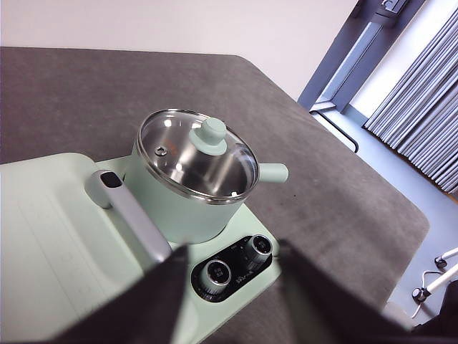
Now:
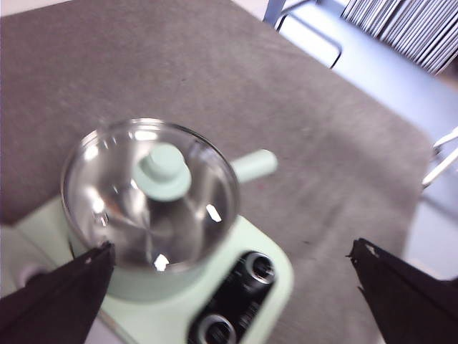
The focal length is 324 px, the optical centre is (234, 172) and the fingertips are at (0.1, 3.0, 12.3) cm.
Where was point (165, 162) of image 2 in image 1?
[214, 127]
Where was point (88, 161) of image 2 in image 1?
[159, 123]
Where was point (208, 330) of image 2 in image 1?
[211, 264]
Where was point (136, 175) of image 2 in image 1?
[190, 136]
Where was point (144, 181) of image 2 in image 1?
[195, 139]
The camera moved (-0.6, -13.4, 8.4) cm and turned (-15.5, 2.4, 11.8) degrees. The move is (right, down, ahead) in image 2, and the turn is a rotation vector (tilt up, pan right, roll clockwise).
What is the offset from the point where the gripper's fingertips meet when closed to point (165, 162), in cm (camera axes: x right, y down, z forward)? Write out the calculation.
Match in image 1: (214, 127)
Lens distortion: small
Corrected for the turn = (214, 127) rotated by (15.5, -2.4, -11.8) degrees = (179, 39)
Parallax in y = 39 - 162 = -123 px
Pixels from centre = 39 - 172 = -133 px
Depth = (focal length × move down - pixels from centre × move ahead) / parallax = (324 × (-13.4) - (-133) × 8.4) / (-123) = (-4341.6 - (-1117.2)) / (-123) = -3224.4 / (-123) = 26.2 cm
Right of the camera = (x - centre x) × depth / focal length = (165 - 234) × 26.2 / 324 = -5.6 cm
Down from the camera = (y - centre y) × depth / focal length = (162 - 172) × 26.2 / 324 = -0.8 cm
From the fingertips = (right, down, depth) - fingertips = (-5.6, -0.8, 26.2) - (0.1, 3.0, 12.3) = (-5.7, -3.8, 13.9) cm
Is that point where the fingertips would close? no
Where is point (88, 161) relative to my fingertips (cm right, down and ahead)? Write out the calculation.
Match in image 1: (159, 123)
Lens distortion: small
Corrected for the turn = (159, 123) rotated by (15.5, -2.4, -11.8) degrees = (120, 47)
Parallax in y = 47 - 161 = -114 px
Pixels from centre = 47 - 172 = -125 px
Depth = (focal length × move down - pixels from centre × move ahead) / parallax = (324 × (-13.4) - (-125) × 8.4) / (-114) = (-4341.6 - (-1050)) / (-114) = -3291.6 / (-114) = 28.9 cm
Right of the camera = (x - centre x) × depth / focal length = (88 - 234) × 28.9 / 324 = -13.0 cm
Down from the camera = (y - centre y) × depth / focal length = (161 - 172) × 28.9 / 324 = -1.0 cm
From the fingertips = (right, down, depth) - fingertips = (-13.0, -1.0, 28.9) - (0.1, 3.0, 12.3) = (-13.1, -4.0, 16.6) cm
Is that point where the fingertips would close? no
